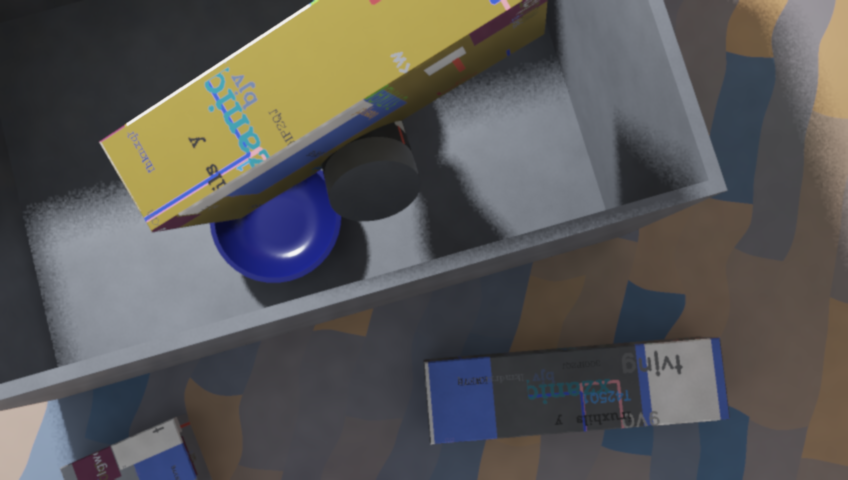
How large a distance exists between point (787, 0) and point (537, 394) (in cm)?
31.9

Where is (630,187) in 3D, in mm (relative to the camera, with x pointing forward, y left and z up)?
(427, -118, 30)

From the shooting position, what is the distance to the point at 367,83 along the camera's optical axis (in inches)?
10.93

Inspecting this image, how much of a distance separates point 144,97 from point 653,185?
331 millimetres

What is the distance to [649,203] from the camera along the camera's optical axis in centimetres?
32.1

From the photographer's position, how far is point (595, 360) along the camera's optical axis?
0.44 meters

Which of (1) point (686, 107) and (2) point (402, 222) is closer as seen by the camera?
(1) point (686, 107)

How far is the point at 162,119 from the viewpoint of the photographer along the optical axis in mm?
290

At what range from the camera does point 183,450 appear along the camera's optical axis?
45.0cm

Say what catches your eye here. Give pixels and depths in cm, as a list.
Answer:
- bowl [281, 234]: 48.3 cm

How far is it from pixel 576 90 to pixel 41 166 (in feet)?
1.16

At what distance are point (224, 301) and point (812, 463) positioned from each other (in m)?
0.39

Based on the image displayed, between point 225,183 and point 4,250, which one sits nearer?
point 225,183

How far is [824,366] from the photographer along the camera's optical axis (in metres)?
0.48

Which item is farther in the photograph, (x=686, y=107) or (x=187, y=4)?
(x=187, y=4)

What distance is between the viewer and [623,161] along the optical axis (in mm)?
427

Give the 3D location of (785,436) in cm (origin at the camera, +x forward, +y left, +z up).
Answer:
(47.6, -23.0, -12.5)

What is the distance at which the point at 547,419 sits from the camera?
44.0 centimetres
